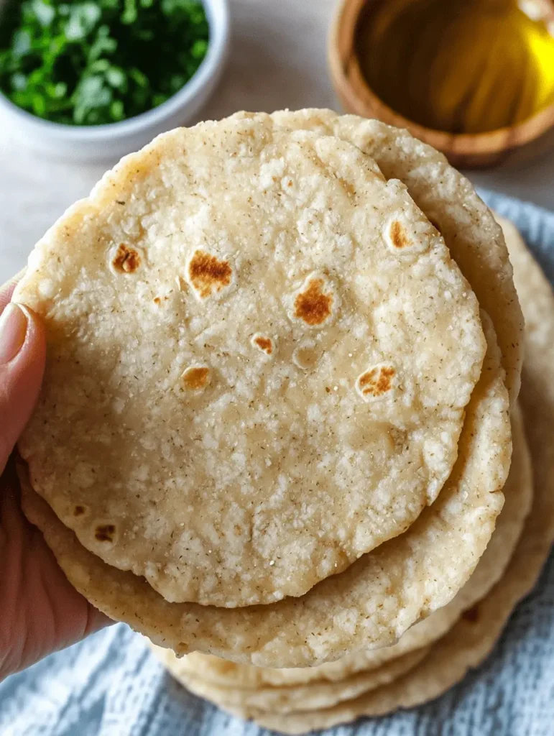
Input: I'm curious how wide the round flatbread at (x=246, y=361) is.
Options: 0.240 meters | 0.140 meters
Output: 0.140 meters
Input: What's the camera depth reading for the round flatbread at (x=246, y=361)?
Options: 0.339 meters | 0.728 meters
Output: 0.339 meters
